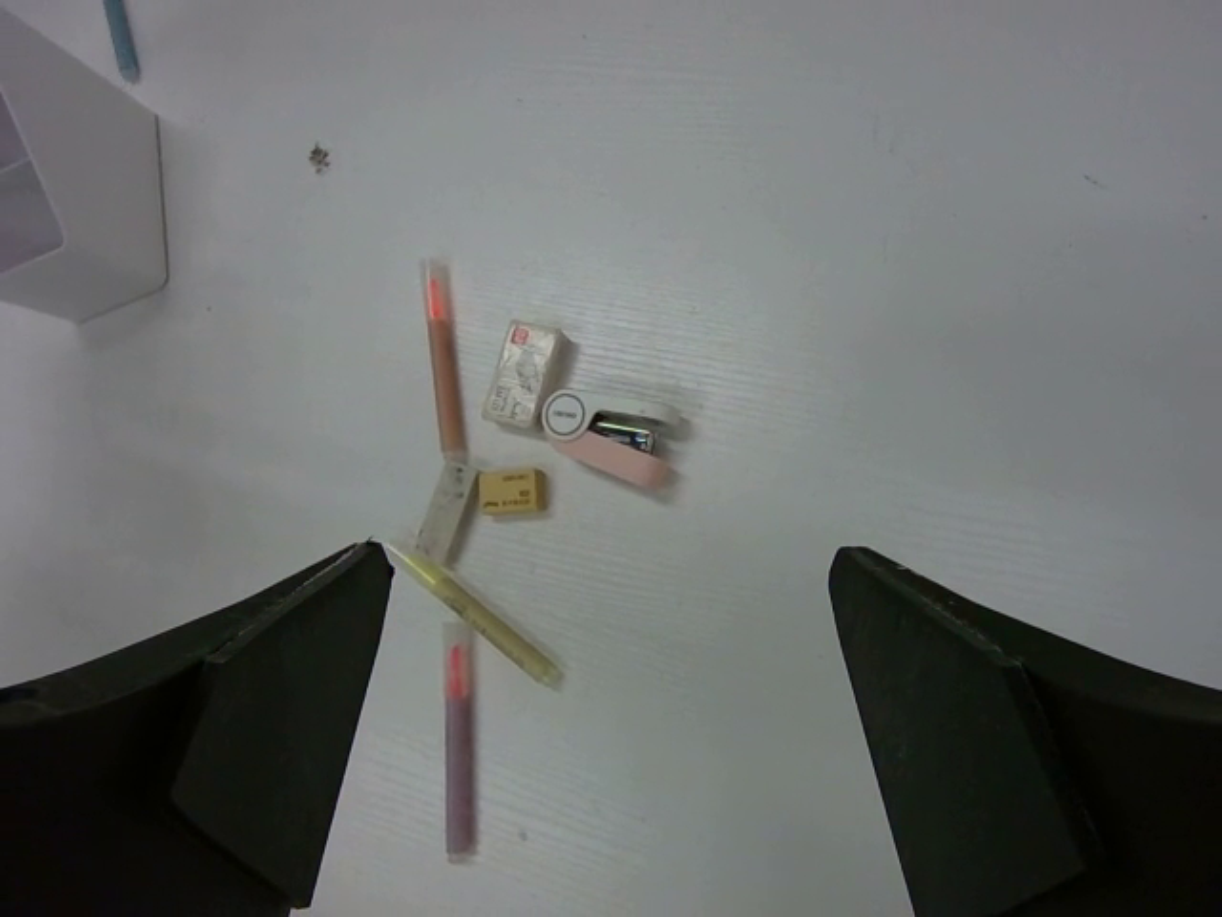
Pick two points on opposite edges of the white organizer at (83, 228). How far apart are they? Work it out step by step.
True size ≈ 16.2 cm
Opposite edges: (83, 65), (83, 319)
Size in the image = 319 - 65 = 254 px
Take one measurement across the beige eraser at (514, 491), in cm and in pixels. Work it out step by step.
True size ≈ 3.5 cm
Opposite edges: (480, 491), (545, 491)
Size in the image = 545 - 480 = 65 px
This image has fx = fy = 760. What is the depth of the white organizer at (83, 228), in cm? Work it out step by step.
Distance = focal length × true size / size in the image = 760 × 16.2 / 254 = 48.5 cm
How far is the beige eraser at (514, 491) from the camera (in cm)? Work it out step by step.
Distance = focal length × true size / size in the image = 760 × 3.5 / 65 = 40.9 cm
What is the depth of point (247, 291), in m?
0.482
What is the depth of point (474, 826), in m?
0.378
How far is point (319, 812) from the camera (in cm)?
11.6
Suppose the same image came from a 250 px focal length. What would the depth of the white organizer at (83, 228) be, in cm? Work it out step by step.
Distance = focal length × true size / size in the image = 250 × 16.2 / 254 = 15.9 cm
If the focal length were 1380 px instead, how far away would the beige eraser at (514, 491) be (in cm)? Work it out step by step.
Distance = focal length × true size / size in the image = 1380 × 3.5 / 65 = 74.3 cm
